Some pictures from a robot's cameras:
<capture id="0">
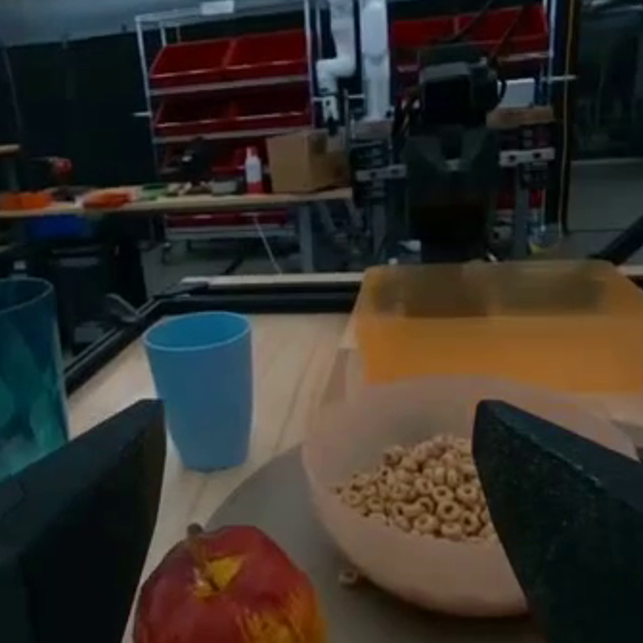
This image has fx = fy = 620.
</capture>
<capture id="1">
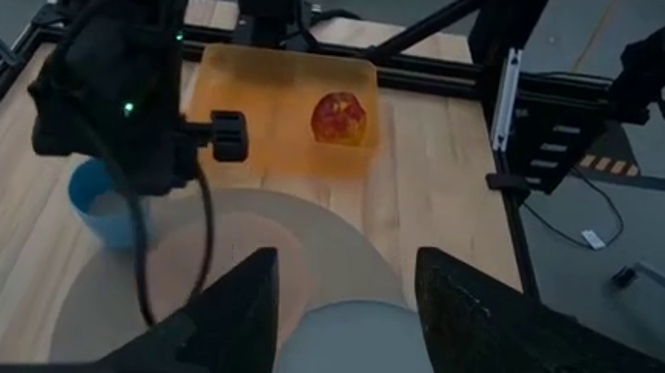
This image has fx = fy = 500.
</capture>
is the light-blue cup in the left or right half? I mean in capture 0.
Left
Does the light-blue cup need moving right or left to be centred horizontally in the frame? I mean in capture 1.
Right
